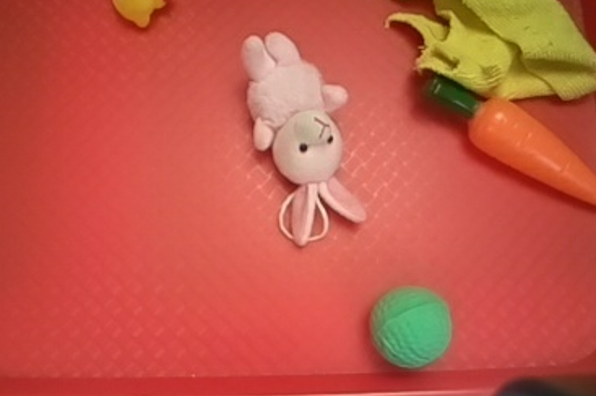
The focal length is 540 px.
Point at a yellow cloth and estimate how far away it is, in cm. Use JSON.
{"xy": [484, 8], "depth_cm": 28.5}
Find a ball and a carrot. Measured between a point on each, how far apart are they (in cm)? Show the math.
Ball: pixel (411, 327), depth ≈ 26.0 cm
Carrot: pixel (533, 145), depth ≈ 27.6 cm
Gap in the image plane ≈ 11.4 cm
Depth gap = 27.6 − 26.0 = 1.6 cm
Straight-line distance = √(gap in the image plane² + depth gap²) = √(11.4² + 1.6²) = 11.5 cm
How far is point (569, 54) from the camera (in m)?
0.279
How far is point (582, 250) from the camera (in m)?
0.296
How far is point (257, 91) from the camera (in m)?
0.275
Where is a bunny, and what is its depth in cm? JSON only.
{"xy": [302, 130], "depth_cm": 26.6}
